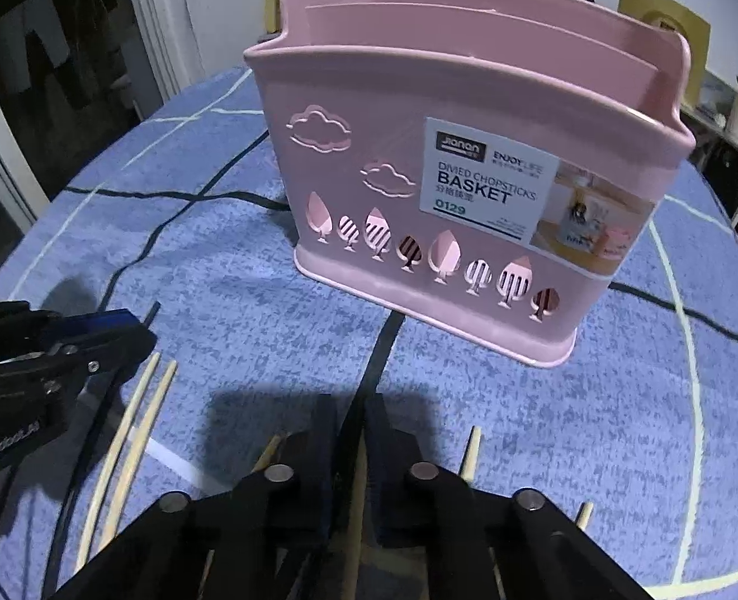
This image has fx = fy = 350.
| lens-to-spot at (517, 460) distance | 109 millimeters |
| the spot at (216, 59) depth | 825 millimeters |
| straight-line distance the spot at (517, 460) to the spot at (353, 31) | 178 millimeters |
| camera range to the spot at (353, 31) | 109 millimeters |
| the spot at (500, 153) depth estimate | 83 millimeters |
